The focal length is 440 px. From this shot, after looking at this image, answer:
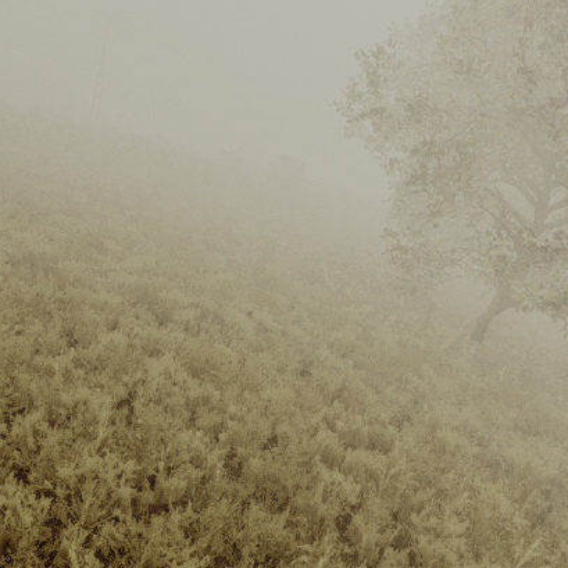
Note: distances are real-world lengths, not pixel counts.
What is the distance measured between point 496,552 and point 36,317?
22.8 ft

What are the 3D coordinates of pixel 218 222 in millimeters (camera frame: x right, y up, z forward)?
(-2591, 2439, 17042)

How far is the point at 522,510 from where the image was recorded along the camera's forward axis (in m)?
5.89

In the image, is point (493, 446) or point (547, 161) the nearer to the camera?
point (493, 446)

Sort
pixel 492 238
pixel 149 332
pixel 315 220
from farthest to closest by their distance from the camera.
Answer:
pixel 315 220
pixel 492 238
pixel 149 332

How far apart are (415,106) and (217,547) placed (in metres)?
10.9

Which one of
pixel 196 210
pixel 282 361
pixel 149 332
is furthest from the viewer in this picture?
pixel 196 210

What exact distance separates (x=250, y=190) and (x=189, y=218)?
15.0 m

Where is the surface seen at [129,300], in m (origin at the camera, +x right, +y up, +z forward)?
(-3.05, -0.30, 8.62)

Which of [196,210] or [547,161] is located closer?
[547,161]

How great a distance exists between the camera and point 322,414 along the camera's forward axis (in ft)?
21.8

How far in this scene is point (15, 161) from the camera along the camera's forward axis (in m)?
17.3

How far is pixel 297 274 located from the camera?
562 inches

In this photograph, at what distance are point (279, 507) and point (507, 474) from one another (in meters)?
3.83

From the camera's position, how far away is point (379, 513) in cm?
503

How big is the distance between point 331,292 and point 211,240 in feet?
13.4

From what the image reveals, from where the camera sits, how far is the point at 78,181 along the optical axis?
1675 centimetres

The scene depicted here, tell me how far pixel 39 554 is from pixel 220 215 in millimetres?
15808

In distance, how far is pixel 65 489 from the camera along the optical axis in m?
4.36

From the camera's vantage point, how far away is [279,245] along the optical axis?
17340 mm

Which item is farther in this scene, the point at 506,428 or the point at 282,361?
the point at 506,428

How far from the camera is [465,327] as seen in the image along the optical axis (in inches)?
480

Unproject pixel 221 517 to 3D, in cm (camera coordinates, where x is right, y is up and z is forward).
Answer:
(-58, -208, 420)
